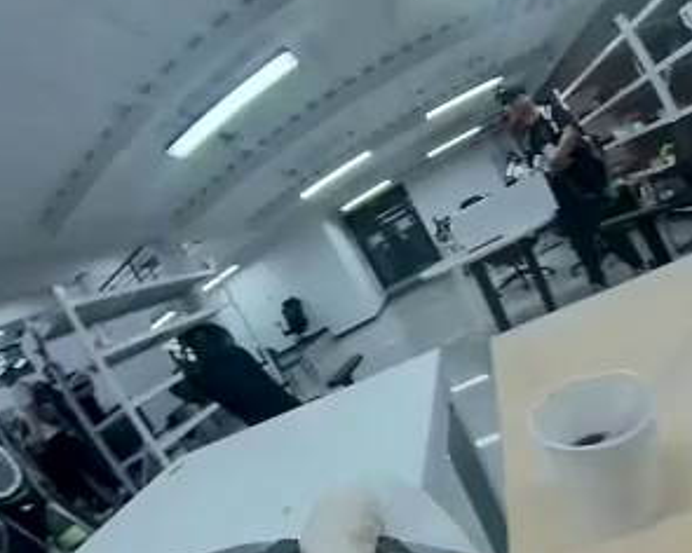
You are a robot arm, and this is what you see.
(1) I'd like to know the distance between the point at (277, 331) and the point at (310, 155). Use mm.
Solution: 2767
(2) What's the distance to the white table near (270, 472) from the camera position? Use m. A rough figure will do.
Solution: 0.46
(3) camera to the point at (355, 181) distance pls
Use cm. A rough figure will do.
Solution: 592
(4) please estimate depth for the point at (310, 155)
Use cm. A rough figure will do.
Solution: 538
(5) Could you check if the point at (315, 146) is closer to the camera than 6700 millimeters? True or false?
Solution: true
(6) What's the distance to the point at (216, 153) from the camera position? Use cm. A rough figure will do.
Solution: 389
